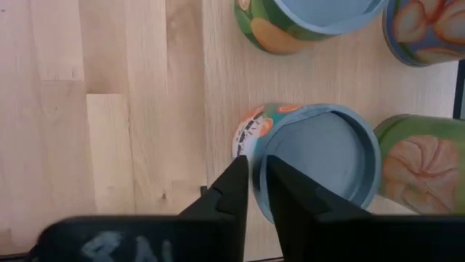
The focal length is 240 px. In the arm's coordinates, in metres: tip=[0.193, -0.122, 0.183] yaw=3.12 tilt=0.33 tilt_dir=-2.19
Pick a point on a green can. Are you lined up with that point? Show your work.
Green can: pixel (422, 140)
Going straight down, the gripper lands at: (254, 170)
Offset right in the image ≈ 0.109 m
Offset up in the image ≈ 0.009 m
Image right, in the arm's axes = (cos(yaw), sin(yaw)) = (cos(3.12), sin(3.12)) = (-1.000, 0.022)
Image up, in the arm's axes = (-sin(yaw), cos(yaw)) = (-0.022, -1.000)
Move = offset right × image right + offset up × image up = 0.109 × (-1.000, 0.022) + 0.009 × (-0.022, -1.000) = (-0.109, -0.007) m
Goal = tip + move = (0.193, -0.122) + (-0.109, -0.007) = (0.084, -0.129) m
Length of the move = √((-0.109)² + (-0.007)²) = 0.109 m
Lined up (within 0.02 m)? 0.109 ≥ 0.02, so no
